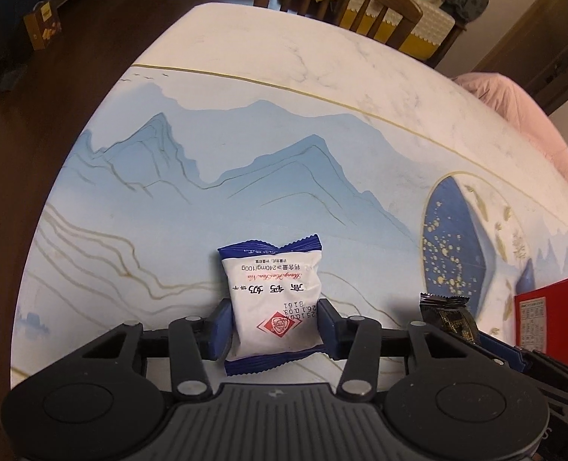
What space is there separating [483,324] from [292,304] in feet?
0.722

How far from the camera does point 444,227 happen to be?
246 mm

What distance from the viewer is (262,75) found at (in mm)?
251

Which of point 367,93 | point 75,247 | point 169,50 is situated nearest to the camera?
point 75,247

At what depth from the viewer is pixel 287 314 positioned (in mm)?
148

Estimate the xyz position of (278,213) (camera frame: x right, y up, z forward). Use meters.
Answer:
(-0.004, 0.012, 0.204)

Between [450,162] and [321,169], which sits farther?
[450,162]

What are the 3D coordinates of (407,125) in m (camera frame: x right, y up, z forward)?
(0.142, 0.121, 0.284)

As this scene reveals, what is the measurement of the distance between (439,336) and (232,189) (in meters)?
0.164

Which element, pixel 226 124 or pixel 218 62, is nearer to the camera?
pixel 226 124

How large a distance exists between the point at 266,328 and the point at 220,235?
7.4cm

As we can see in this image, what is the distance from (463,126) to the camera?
32.8cm

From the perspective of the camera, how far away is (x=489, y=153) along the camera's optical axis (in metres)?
0.330

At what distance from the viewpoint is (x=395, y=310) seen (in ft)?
0.665

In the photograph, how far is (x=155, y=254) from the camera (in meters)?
0.171

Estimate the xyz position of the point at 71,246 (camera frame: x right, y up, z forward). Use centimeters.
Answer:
(-14.8, -1.0, 15.5)

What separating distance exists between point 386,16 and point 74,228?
1.890 metres

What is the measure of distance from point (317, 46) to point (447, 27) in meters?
1.718

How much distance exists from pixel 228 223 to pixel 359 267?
0.335 feet

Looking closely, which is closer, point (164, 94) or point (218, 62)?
point (164, 94)

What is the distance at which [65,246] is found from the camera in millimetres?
154

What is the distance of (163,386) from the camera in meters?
0.140

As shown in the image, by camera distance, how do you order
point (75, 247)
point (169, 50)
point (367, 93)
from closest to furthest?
point (75, 247), point (169, 50), point (367, 93)
